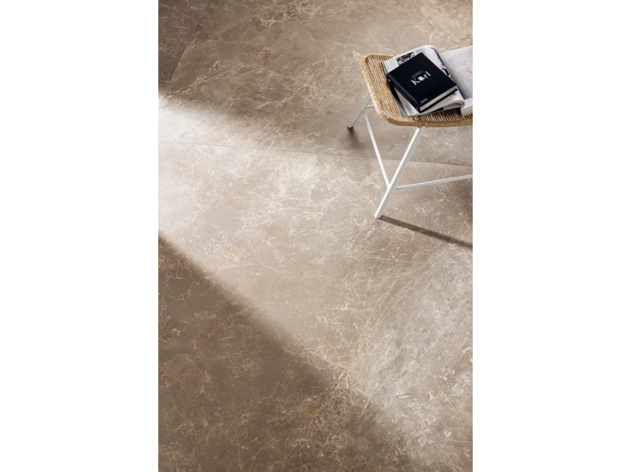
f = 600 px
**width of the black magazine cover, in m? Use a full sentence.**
The width of the black magazine cover is 0.17 m.

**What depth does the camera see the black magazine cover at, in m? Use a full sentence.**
The black magazine cover lies at roughly 2.03 m from the camera.

